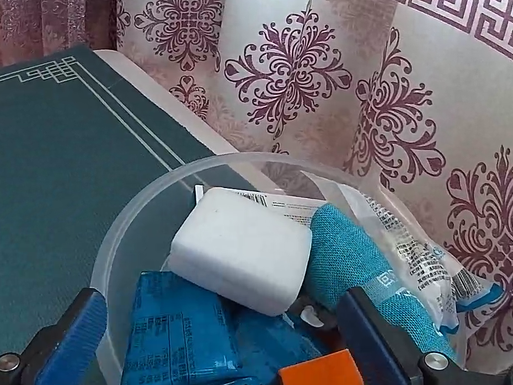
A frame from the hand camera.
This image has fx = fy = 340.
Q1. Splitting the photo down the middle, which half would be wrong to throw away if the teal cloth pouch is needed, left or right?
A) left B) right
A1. B

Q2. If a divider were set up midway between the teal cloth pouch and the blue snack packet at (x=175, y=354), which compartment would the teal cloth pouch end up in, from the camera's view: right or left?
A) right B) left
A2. A

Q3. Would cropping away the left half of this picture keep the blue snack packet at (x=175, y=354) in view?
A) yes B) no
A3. B

